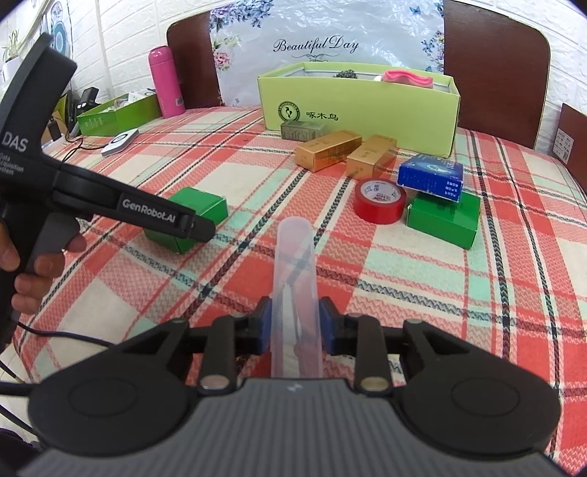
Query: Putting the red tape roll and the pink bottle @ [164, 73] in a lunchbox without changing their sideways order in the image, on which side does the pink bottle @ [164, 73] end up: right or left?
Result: left
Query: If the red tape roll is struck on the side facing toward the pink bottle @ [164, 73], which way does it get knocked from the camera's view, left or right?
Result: right
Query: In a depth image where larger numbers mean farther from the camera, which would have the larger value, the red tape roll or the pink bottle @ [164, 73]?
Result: the pink bottle
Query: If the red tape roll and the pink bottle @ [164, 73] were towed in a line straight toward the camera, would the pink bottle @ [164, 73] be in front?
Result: no
